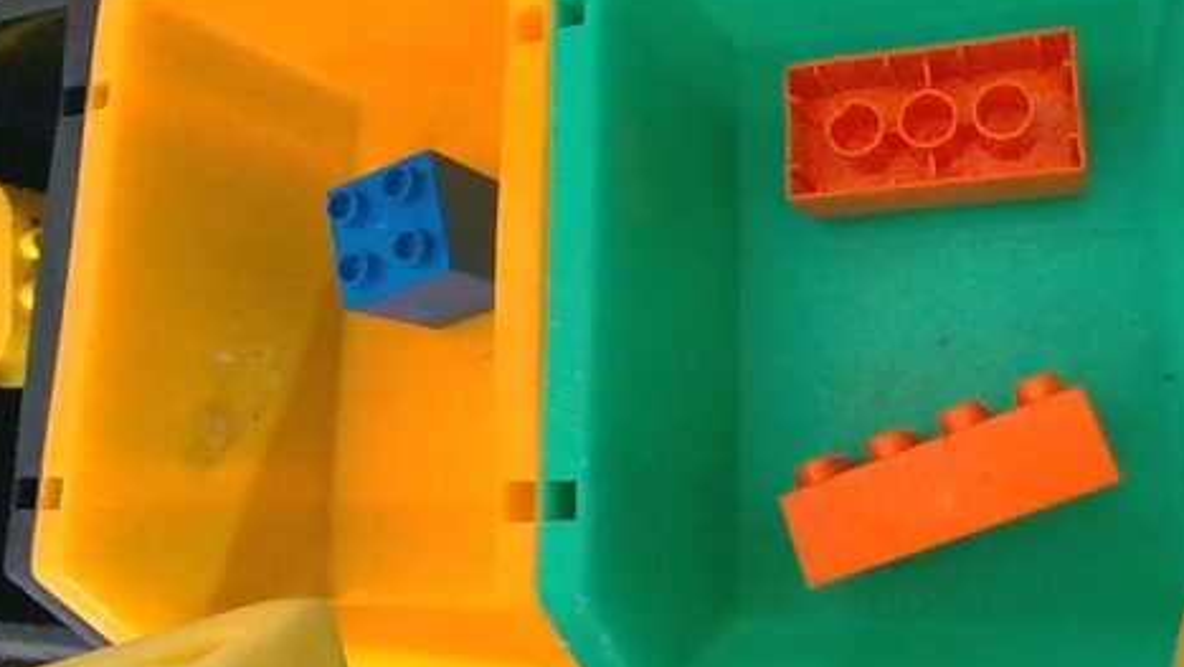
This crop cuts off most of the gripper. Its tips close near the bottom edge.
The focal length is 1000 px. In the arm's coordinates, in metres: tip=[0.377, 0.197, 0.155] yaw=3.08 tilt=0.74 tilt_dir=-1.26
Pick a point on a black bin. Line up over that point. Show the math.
Black bin: pixel (6, 69)
Where the gripper would land: (952, 556)
Gap right in the picture ~ -0.244 m
Gap up in the picture ~ 0.129 m
Picture right, in the arm's axes = (cos(yaw), sin(yaw)) = (cos(3.08), sin(3.08)) = (-0.998, 0.062)
Picture up, in the arm's axes = (-sin(yaw), cos(yaw)) = (-0.062, -0.998)
Move = gap right * picture right + gap up * picture up = -0.244 * (-0.998, 0.062) + 0.129 * (-0.062, -0.998) = (0.236, -0.144) m
New position = tip + move = (0.377, 0.197) + (0.236, -0.144) = (0.613, 0.053) m
Distance to move = sqrt(0.236**2 + (-0.144)**2) = 0.276 m
Lined up before the move (within 0.02 m)? 0.276 >= 0.02, so no
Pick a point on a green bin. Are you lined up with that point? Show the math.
Green bin: pixel (655, 297)
Where the gripper would land: (952, 556)
Gap right in the picture ~ -0.048 m
Gap up in the picture ~ 0.052 m
Picture right, in the arm's axes = (cos(yaw), sin(yaw)) = (cos(3.08), sin(3.08)) = (-0.998, 0.062)
Picture up, in the arm's axes = (-sin(yaw), cos(yaw)) = (-0.062, -0.998)
Move = gap right * picture right + gap up * picture up = -0.048 * (-0.998, 0.062) + 0.052 * (-0.062, -0.998) = (0.045, -0.055) m
New position = tip + move = (0.377, 0.197) + (0.045, -0.055) = (0.422, 0.142) m
Distance to move = sqrt(0.045**2 + (-0.055)**2) = 0.071 m
Lined up (within 0.02 m)? 0.071 >= 0.02, so no
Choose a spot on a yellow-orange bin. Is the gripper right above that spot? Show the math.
Yellow-orange bin: pixel (224, 500)
Where the gripper would land: (952, 556)
Gap right in the picture ~ -0.171 m
Gap up in the picture ~ 0.012 m
Picture right, in the arm's axes = (cos(yaw), sin(yaw)) = (cos(3.08), sin(3.08)) = (-0.998, 0.062)
Picture up, in the arm's axes = (-sin(yaw), cos(yaw)) = (-0.062, -0.998)
Move = gap right * picture right + gap up * picture up = -0.171 * (-0.998, 0.062) + 0.012 * (-0.062, -0.998) = (0.170, -0.023) m
New position = tip + move = (0.377, 0.197) + (0.170, -0.023) = (0.547, 0.174) m
Distance to move = sqrt(0.170**2 + (-0.023)**2) = 0.172 m
Lined up (within 0.02 m)? 0.172 >= 0.02, so no
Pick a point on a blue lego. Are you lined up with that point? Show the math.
Blue lego: pixel (411, 234)
Where the gripper would land: (952, 556)
Gap right in the picture ~ -0.117 m
Gap up in the picture ~ 0.074 m
Picture right, in the arm's axes = (cos(yaw), sin(yaw)) = (cos(3.08), sin(3.08)) = (-0.998, 0.062)
Picture up, in the arm's axes = (-sin(yaw), cos(yaw)) = (-0.062, -0.998)
Move = gap right * picture right + gap up * picture up = -0.117 * (-0.998, 0.062) + 0.074 * (-0.062, -0.998) = (0.112, -0.081) m
New position = tip + move = (0.377, 0.197) + (0.112, -0.081) = (0.489, 0.116) m
Distance to move = sqrt(0.112**2 + (-0.081)**2) = 0.138 m
Lined up (within 0.02 m)? 0.138 >= 0.02, so no
